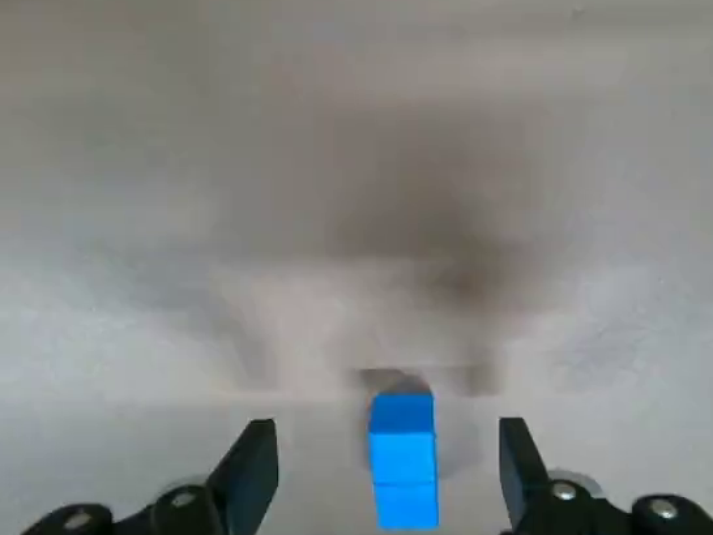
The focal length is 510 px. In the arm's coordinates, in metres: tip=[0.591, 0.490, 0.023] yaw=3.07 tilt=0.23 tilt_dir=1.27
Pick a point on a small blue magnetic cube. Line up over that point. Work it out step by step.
Small blue magnetic cube: at (400, 459)
Spot straight below the gripper: (391, 431)
Offset right in the picture ≈ 0.003 m
Offset up in the picture ≈ -0.003 m
Picture right, in the arm's axes = (cos(yaw), sin(yaw)) = (cos(3.07), sin(3.07)) = (-0.997, 0.072)
Picture up, in the arm's axes = (-sin(yaw), cos(yaw)) = (-0.072, -0.997)
Move = offset right · picture right + offset up · picture up = 0.003 · (-0.997, 0.072) + (-0.003) · (-0.072, -0.997) = (-0.003, 0.003) m
New position = tip + move = (0.591, 0.490) + (-0.003, 0.003) = (0.588, 0.493) m
Distance to move = √((-0.003)² + 0.003²) = 0.004 m
Already lined up (within 0.02 m)? 0.004 < 0.02, so yes
